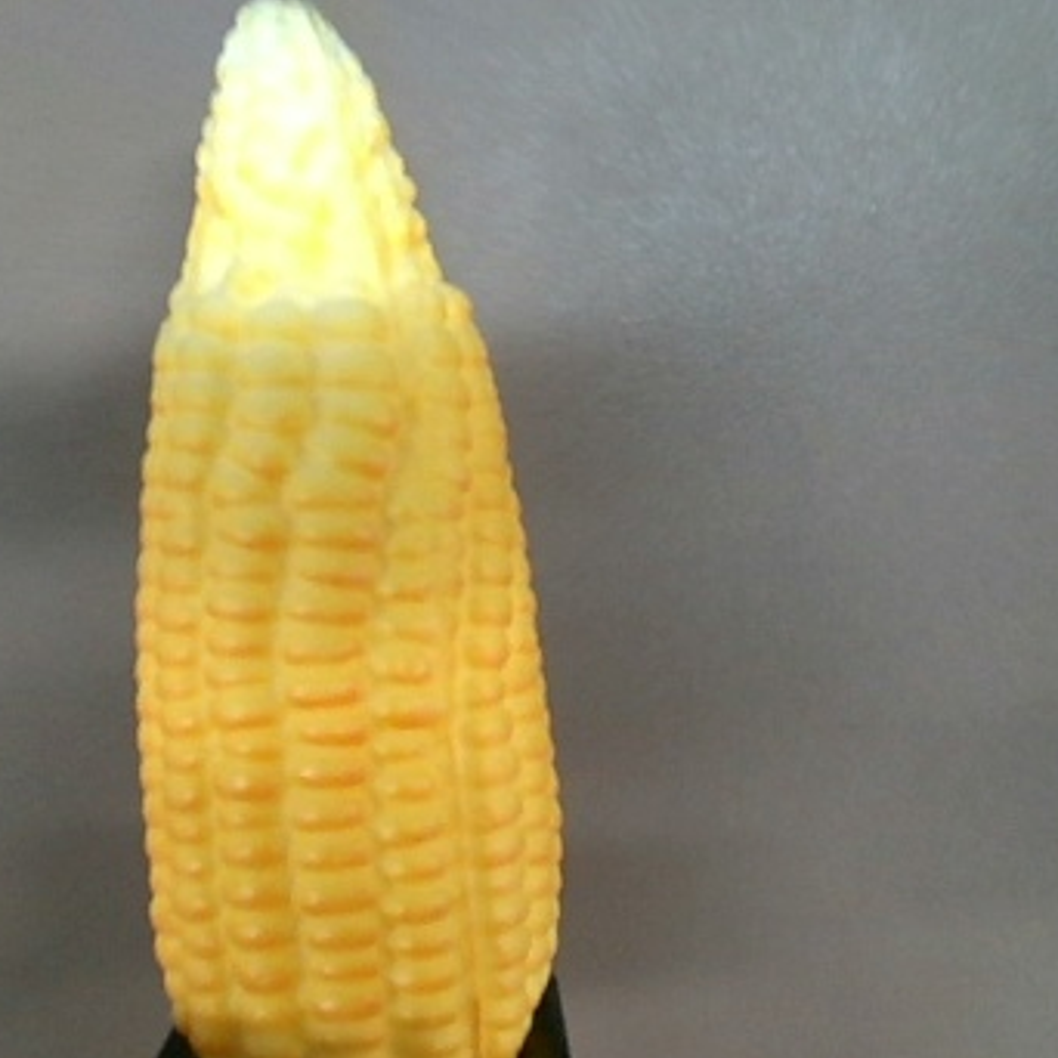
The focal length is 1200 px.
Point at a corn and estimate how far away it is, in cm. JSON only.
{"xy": [348, 784], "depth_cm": 12.2}
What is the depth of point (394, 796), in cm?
12.2
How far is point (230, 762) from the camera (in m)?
0.122
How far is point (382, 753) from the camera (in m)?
0.122
